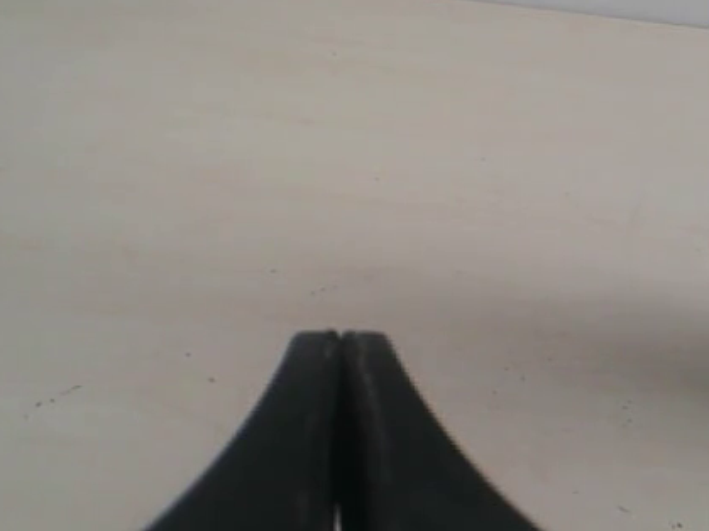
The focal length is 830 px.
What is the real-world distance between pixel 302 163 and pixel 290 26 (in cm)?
17.0

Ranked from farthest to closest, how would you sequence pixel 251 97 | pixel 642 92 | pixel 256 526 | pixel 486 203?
1. pixel 642 92
2. pixel 251 97
3. pixel 486 203
4. pixel 256 526

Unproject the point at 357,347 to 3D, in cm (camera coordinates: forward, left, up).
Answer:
(11.2, 0.0, -1.1)

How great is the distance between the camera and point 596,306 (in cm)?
40.0

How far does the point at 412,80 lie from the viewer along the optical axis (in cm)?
54.4

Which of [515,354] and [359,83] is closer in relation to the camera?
[515,354]

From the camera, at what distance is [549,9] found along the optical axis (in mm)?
656

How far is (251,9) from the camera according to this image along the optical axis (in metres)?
0.60

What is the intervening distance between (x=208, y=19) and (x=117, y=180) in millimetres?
200

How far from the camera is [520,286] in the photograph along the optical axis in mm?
405

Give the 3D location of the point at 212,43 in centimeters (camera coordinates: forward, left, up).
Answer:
(55.5, 9.7, 15.2)

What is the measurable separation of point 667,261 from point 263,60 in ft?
0.92

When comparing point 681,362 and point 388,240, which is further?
point 388,240

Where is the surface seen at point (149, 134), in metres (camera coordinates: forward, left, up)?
(0.465, 0.116, 0.074)

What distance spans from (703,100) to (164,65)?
14.26 inches

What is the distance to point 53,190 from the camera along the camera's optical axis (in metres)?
0.42

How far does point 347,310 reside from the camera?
37.9 cm

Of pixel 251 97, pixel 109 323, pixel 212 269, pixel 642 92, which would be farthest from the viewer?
pixel 642 92

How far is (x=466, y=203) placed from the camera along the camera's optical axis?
45.0 centimetres

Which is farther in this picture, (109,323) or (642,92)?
(642,92)

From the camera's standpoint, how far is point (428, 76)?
551mm

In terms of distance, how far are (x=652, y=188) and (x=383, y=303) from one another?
0.19 m

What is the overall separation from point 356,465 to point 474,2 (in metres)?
0.61
